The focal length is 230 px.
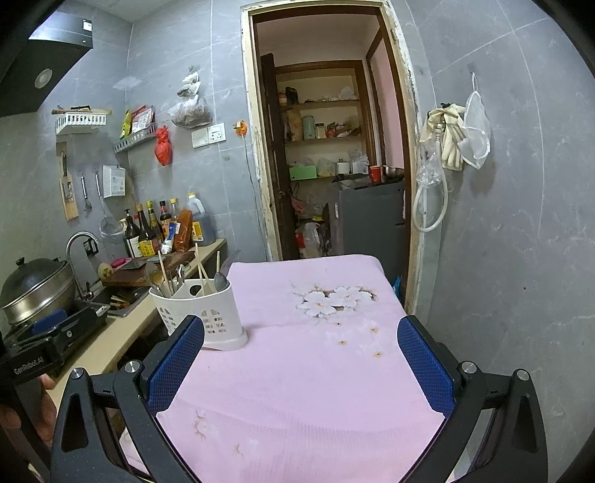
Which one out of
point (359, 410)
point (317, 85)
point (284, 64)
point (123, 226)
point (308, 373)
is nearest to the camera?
point (359, 410)

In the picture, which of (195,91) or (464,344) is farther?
(195,91)

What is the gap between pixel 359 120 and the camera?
2.033 m

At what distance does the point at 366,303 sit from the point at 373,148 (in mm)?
1884

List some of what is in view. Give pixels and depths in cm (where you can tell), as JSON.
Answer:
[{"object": "caddy", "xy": [201, 311]}, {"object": "cloth", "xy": [316, 366], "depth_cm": 34.1}]

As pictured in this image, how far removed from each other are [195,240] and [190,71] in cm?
85.7

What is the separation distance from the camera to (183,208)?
1055 mm

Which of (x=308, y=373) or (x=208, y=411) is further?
(x=308, y=373)

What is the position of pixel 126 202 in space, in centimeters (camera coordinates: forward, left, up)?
(96.6, 90.1, 21.5)

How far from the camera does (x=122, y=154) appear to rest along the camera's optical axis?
92.9 centimetres

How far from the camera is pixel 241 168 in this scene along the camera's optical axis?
3.228ft

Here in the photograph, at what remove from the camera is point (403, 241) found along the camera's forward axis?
1.424 metres

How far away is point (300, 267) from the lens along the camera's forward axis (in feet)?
2.285

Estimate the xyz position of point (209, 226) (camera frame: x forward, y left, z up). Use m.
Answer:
(1.019, 0.410, 0.070)

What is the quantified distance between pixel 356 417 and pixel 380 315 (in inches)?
9.43

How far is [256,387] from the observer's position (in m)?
0.307

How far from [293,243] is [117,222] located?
1329 millimetres

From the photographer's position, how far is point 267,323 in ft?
1.543
